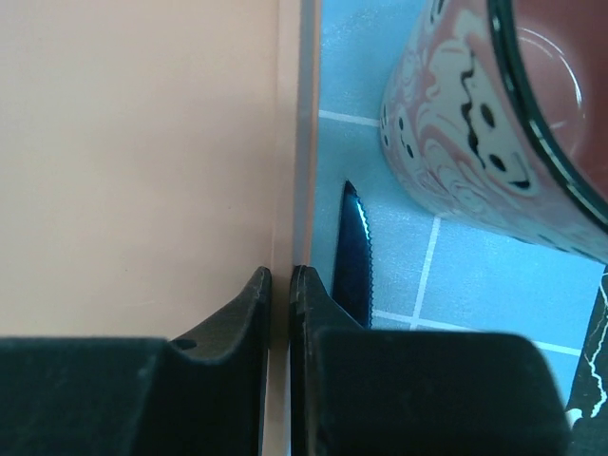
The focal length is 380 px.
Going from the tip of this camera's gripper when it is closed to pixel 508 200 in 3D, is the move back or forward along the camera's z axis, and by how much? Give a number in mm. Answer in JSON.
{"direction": "back", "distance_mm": 84}

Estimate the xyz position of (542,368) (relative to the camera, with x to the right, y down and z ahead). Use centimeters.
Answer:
(2.1, 1.2, 3.2)

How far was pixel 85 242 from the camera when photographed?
0.527 ft

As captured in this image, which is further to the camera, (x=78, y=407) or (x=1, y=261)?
(x=1, y=261)

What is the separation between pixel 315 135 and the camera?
0.161 meters

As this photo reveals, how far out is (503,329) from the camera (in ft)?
0.543

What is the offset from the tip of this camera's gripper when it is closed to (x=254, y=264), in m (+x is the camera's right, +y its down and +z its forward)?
(-0.013, -0.003, 0.008)

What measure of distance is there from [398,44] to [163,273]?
0.456ft

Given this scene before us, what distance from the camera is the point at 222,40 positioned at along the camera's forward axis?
146 mm

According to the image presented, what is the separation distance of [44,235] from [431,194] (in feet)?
0.527

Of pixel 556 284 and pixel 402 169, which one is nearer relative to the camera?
pixel 402 169

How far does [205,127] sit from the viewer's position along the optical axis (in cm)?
15.0

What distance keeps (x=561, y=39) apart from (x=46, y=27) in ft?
0.670

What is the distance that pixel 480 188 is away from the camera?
2.89 inches

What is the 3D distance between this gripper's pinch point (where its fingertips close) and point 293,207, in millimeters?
26

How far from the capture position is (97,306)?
165mm

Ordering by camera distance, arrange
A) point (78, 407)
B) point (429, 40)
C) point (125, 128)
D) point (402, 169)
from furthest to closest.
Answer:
1. point (125, 128)
2. point (402, 169)
3. point (429, 40)
4. point (78, 407)

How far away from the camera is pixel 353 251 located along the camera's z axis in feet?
0.542

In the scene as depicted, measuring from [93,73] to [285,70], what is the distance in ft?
0.259

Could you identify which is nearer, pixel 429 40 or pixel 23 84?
pixel 429 40

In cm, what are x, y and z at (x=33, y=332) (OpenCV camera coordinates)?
(-12.4, 4.6, 16.9)

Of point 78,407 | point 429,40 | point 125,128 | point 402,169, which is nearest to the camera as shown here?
point 78,407

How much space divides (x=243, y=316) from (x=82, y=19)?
142 mm

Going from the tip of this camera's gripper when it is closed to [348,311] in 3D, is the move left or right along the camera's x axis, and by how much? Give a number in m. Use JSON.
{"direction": "right", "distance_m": 0.028}

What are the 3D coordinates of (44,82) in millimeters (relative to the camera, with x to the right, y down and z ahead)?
(-108, -62, 152)

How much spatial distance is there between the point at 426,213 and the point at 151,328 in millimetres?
131

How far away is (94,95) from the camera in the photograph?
0.152 metres
